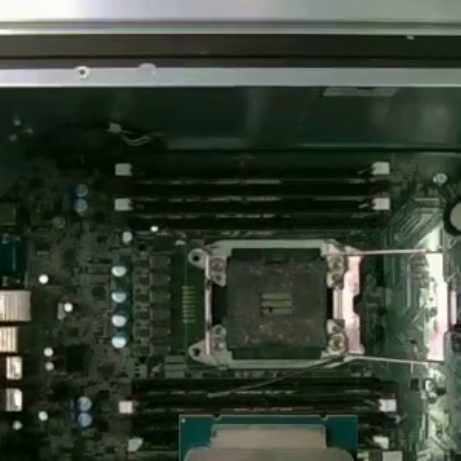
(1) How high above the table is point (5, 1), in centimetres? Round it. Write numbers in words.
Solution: Zero centimetres.
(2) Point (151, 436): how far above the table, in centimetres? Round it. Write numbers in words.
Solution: Two centimetres.
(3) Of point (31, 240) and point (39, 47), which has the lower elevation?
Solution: Point (31, 240).
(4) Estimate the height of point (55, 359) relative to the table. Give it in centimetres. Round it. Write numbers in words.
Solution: Two centimetres.
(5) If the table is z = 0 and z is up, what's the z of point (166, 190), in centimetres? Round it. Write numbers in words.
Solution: Two centimetres.
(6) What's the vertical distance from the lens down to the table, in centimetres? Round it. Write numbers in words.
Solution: Thirty-eight centimetres.
